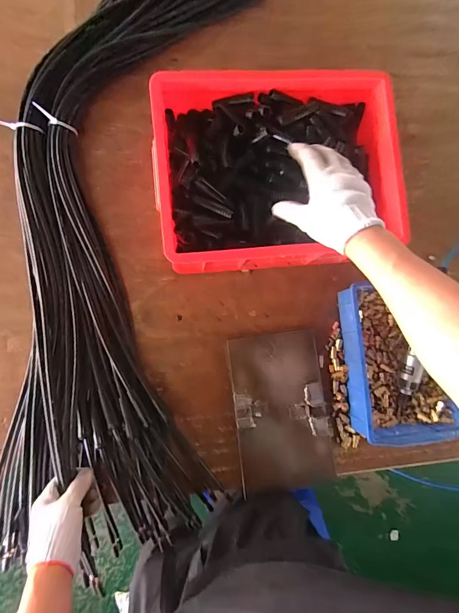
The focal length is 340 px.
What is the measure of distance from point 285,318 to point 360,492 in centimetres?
115.5

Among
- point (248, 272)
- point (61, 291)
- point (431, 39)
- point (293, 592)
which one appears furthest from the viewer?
point (431, 39)

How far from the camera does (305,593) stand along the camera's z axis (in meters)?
0.32

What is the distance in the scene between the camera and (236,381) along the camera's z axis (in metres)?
0.65

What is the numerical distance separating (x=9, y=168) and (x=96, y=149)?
16.2cm

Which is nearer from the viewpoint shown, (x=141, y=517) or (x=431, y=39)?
(x=141, y=517)

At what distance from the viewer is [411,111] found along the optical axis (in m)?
0.77

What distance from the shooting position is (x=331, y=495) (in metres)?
1.51

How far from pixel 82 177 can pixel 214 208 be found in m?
0.27

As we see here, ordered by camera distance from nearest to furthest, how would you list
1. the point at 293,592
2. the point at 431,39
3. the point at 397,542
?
the point at 293,592
the point at 431,39
the point at 397,542

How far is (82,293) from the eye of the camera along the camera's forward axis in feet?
2.02

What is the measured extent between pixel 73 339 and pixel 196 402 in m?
0.25

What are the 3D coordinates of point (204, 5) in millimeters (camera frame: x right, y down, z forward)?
(-49, -601, 689)

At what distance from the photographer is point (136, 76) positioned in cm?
69.1

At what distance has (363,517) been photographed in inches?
58.33

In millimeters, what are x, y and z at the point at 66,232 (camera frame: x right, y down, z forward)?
(-291, -132, 616)

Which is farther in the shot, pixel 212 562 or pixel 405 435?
pixel 405 435

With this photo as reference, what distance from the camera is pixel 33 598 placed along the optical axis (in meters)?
0.41

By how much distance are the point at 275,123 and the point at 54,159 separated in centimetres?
39.7

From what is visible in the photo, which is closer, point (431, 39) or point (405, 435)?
point (405, 435)

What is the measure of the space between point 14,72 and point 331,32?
2.230 feet

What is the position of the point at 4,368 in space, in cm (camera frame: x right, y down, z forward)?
(-40.7, 11.3, 62.4)

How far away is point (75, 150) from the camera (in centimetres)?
63.8
